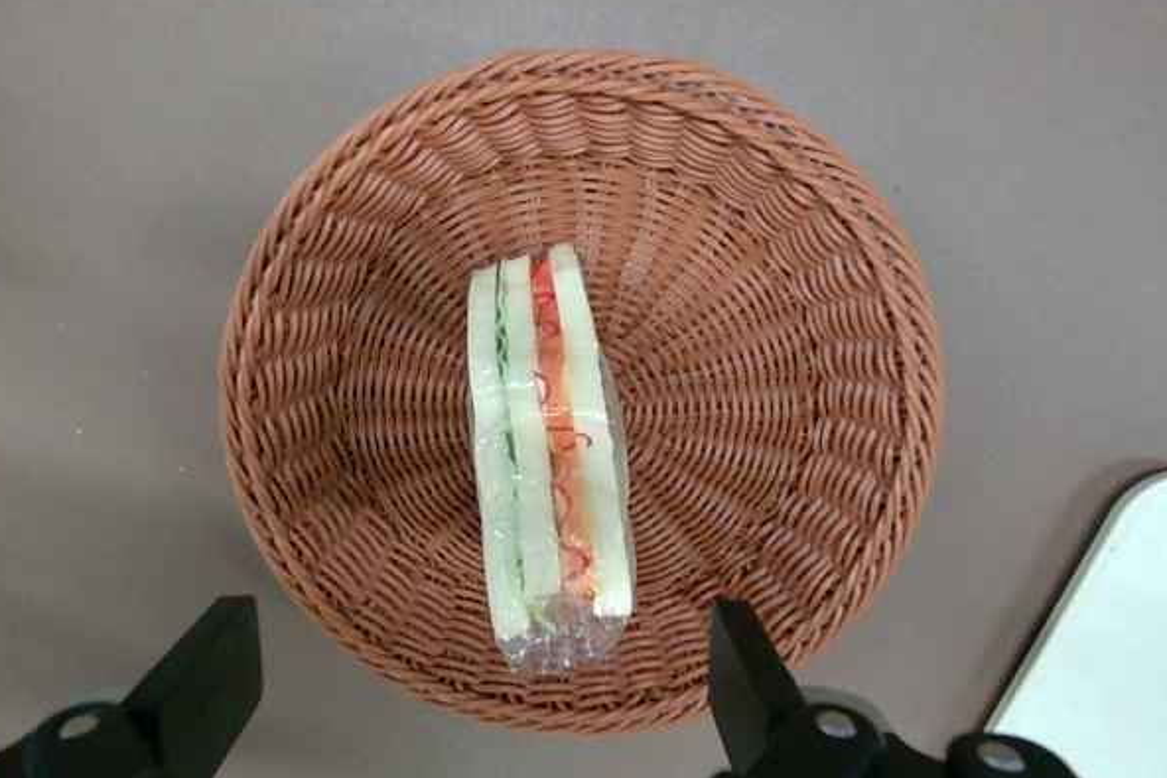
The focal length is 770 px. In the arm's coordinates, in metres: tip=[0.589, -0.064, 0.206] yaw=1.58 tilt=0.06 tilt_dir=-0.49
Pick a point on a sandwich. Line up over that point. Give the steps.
Sandwich: pixel (543, 453)
Going straight down, the gripper lands at: (520, 446)
Error right in the image ≈ 0.008 m
Error up in the image ≈ -0.002 m
Image right, in the arm's axes = (cos(yaw), sin(yaw)) = (cos(1.58), sin(1.58)) = (-0.009, 1.000)
Image up, in the arm's axes = (-sin(yaw), cos(yaw)) = (-1.000, -0.009)
Move = error right × image right + error up × image up = 0.008 × (-0.009, 1.000) + (-0.002) × (-1.000, -0.009) = (0.002, 0.008) m
New position = tip + move = (0.589, -0.064) + (0.002, 0.008) = (0.591, -0.056) m
Distance to move = √(0.002² + 0.008²) = 0.008 m
Lined up already (within 0.02 m)? 0.008 < 0.02, so yes
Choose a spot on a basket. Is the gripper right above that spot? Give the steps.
Basket: pixel (777, 276)
Going straight down, the gripper lands at: (520, 446)
Error right in the image ≈ 0.109 m
Error up in the image ≈ 0.050 m
Image right, in the arm's axes = (cos(yaw), sin(yaw)) = (cos(1.58), sin(1.58)) = (-0.009, 1.000)
Image up, in the arm's axes = (-sin(yaw), cos(yaw)) = (-1.000, -0.009)
Move = error right × image right + error up × image up = 0.109 × (-0.009, 1.000) + 0.050 × (-1.000, -0.009) = (-0.051, 0.109) m
New position = tip + move = (0.589, -0.064) + (-0.051, 0.109) = (0.538, 0.045) m
Distance to move = √((-0.051)² + 0.109²) = 0.120 m
Lined up (within 0.02 m)? 0.120 ≥ 0.02, so no
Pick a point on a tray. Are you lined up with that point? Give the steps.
Tray: pixel (1114, 672)
Going straight down, the gripper lands at: (520, 446)
Error right in the image ≈ 0.298 m
Error up in the image ≈ -0.157 m
Image right, in the arm's axes = (cos(yaw), sin(yaw)) = (cos(1.58), sin(1.58)) = (-0.009, 1.000)
Image up, in the arm's axes = (-sin(yaw), cos(yaw)) = (-1.000, -0.009)
Move = error right × image right + error up × image up = 0.298 × (-0.009, 1.000) + (-0.157) × (-1.000, -0.009) = (0.154, 0.299) m
New position = tip + move = (0.589, -0.064) + (0.154, 0.299) = (0.743, 0.235) m
Distance to move = √(0.154² + 0.299²) = 0.336 m
Lined up (within 0.02 m)? 0.336 ≥ 0.02, so no
